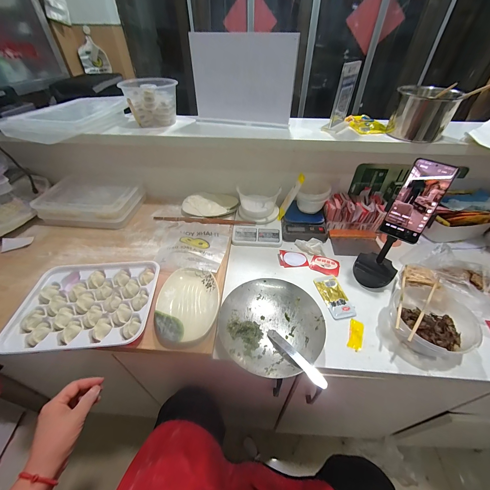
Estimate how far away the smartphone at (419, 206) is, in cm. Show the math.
Opposite edges: (440, 162), (397, 239)
Actual span across the view ≈ 17.9 cm
Span in pixels = √((440 - 397)² + (239 - 162)²) = 88 px
Focal length ≈ 230 px
Depth = focal length · actual span / span in pixels = 230 · 17.9 / 88 = 46.8 cm
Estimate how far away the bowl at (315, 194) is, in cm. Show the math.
Opposite edges: (296, 196), (329, 196)
Actual span across the view ≈ 11.7 cm
Span in pixels = 329 - 296 = 33 px
Depth = focal length · actual span / span in pixels = 230 · 11.7 / 33 = 81.5 cm
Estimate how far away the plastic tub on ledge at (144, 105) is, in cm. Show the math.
Opposite edges: (117, 84), (177, 84)
Actual span across the view ≈ 18.7 cm
Span in pixels = 177 - 117 = 60 px
Depth = focal length · actual span / span in pixels = 230 · 18.7 / 60 = 71.7 cm
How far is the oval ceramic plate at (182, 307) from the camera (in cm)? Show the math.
Opposite edges: (186, 268), (186, 347)
Actual span across the view ≈ 18.3 cm
Span in pixels = 347 - 268 = 79 px
Depth = focal length · actual span / span in pixels = 230 · 18.3 / 79 = 53.3 cm
